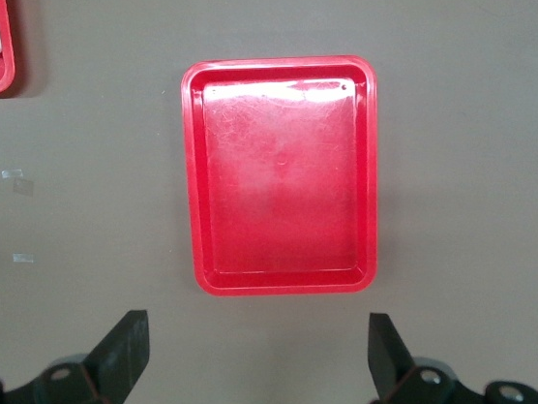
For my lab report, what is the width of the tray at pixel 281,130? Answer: 26.1 cm
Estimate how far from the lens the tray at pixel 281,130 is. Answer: 53.9 cm
